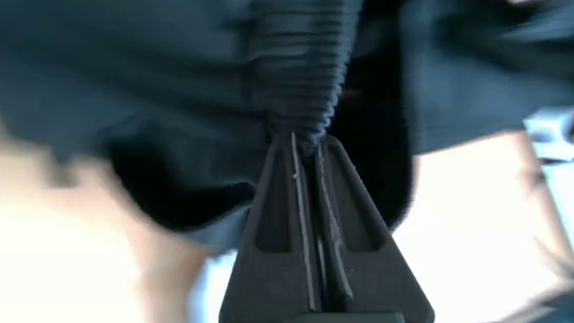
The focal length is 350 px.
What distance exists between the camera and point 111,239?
3.731 ft

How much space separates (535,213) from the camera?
1440 mm

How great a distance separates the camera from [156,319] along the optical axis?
43.56 inches

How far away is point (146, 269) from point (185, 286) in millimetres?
139

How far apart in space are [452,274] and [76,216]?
1.347 meters

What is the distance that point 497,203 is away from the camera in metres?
1.420

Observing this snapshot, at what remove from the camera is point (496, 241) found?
4.558ft

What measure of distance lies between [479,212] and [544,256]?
31.4 centimetres

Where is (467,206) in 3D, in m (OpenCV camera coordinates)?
(0.708, 0.179, 1.398)

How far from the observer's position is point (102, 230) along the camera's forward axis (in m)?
1.136

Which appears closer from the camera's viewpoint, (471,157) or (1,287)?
(1,287)

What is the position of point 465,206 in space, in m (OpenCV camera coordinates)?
(0.698, 0.178, 1.396)

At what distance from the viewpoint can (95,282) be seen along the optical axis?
1.096 metres

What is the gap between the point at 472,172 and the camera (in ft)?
4.675

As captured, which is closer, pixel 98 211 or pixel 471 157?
pixel 98 211

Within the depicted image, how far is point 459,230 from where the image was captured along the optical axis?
4.517 ft

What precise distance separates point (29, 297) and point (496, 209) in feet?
5.503

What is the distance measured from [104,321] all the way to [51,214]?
0.381m

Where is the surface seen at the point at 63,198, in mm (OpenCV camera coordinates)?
(-731, 120, 1127)

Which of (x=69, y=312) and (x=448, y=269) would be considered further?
(x=448, y=269)

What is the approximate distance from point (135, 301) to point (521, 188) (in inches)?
59.46
